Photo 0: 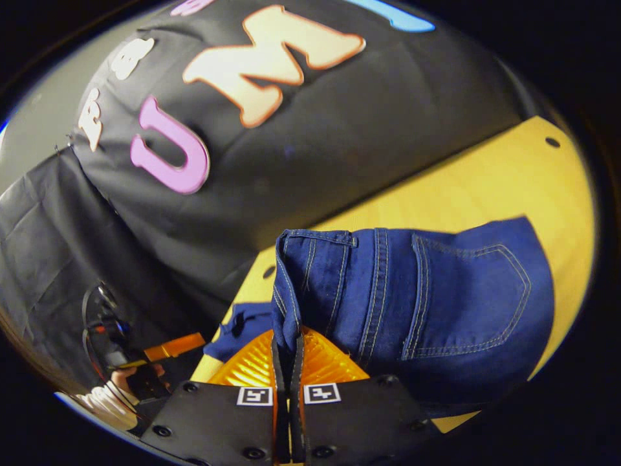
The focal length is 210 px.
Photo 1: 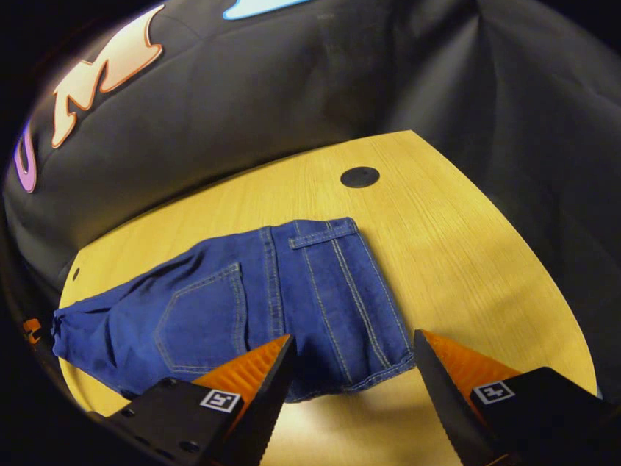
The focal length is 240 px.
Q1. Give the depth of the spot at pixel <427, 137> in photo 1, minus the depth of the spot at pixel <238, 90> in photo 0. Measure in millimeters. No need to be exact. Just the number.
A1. 81

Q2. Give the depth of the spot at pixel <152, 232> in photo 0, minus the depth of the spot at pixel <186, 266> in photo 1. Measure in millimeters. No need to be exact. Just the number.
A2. 392

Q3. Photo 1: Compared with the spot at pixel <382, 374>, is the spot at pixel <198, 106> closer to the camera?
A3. No

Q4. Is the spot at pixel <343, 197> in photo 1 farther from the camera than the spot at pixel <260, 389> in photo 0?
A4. Yes

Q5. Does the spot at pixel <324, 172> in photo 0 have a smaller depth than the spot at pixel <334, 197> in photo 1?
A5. No

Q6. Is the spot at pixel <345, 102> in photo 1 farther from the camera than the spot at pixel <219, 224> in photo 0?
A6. No

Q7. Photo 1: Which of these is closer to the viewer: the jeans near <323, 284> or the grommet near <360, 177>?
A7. jeans

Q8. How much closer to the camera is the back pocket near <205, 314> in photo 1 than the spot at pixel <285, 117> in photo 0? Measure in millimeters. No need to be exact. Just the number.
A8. 156

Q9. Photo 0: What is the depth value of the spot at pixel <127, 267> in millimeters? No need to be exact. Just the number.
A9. 581

